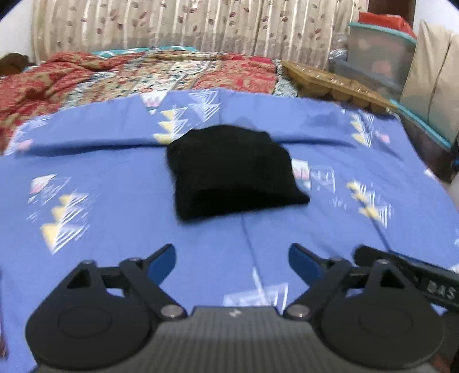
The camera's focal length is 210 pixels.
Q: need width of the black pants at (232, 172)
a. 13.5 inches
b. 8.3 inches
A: b.
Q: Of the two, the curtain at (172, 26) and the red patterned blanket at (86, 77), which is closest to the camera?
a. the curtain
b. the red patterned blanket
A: b.
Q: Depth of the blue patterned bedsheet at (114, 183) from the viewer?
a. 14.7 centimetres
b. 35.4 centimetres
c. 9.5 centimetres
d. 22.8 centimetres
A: b.
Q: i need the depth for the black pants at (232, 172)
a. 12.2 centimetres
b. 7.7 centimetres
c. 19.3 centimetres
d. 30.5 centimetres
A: d.
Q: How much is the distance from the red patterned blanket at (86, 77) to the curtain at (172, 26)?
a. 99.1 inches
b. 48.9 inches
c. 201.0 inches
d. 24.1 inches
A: d.
